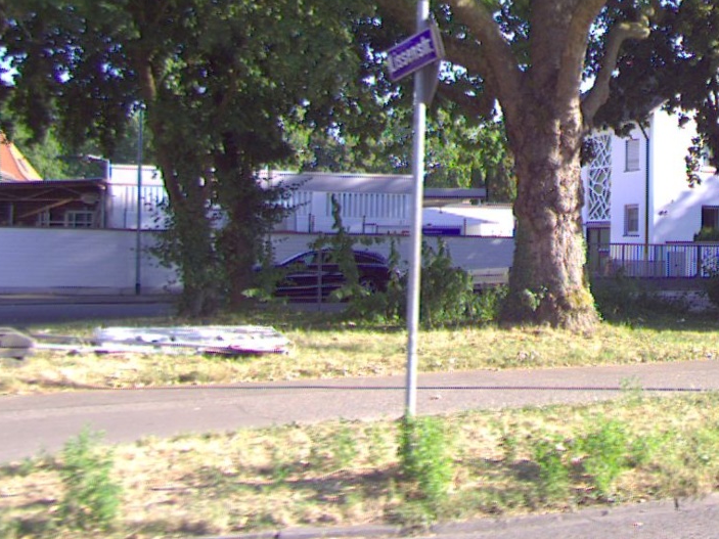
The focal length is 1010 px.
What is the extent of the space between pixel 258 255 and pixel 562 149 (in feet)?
21.4

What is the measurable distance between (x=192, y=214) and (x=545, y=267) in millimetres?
5976

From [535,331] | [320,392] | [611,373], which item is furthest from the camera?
[535,331]

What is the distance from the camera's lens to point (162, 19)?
57.0ft

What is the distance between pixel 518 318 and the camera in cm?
1516

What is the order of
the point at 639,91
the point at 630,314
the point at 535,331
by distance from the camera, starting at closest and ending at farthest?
the point at 535,331, the point at 630,314, the point at 639,91

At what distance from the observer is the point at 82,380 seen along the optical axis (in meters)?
11.3

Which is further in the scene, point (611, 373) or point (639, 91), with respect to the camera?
point (639, 91)

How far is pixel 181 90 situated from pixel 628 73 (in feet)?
33.3

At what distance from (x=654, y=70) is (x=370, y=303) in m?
8.50

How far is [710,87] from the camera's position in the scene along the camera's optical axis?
2019 centimetres

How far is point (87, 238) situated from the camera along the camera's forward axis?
97.5 feet

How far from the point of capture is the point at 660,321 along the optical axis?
15923mm

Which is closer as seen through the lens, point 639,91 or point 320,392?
point 320,392

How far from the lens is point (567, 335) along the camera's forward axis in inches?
549

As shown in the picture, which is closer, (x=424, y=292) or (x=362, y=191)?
(x=424, y=292)

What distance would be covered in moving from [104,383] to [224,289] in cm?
920

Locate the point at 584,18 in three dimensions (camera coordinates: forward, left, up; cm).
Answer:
(1423, -322, 351)

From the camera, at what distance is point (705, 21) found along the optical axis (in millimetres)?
19752

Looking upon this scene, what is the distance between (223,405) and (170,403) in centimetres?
43

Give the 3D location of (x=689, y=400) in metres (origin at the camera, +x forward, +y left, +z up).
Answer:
(8.68, -2.92, -1.14)

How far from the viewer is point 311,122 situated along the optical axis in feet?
63.2

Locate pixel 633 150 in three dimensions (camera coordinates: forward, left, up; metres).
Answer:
(42.16, -11.73, 4.92)
